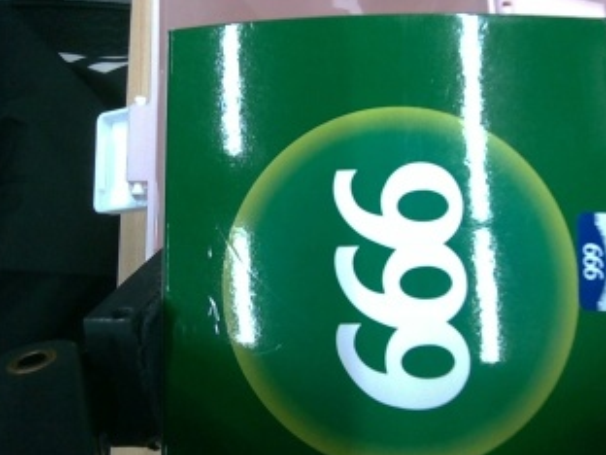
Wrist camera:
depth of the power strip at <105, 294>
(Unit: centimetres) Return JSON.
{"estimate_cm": null}
In this image, is the spot at <162, 434> over 10 cm away from the camera? Return JSON.
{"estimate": false}
Can the camera see the green carton right now? Return JSON.
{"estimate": true}
depth of the spot at <335, 69>
(Unit: centimetres) Return JSON.
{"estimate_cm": 6.8}
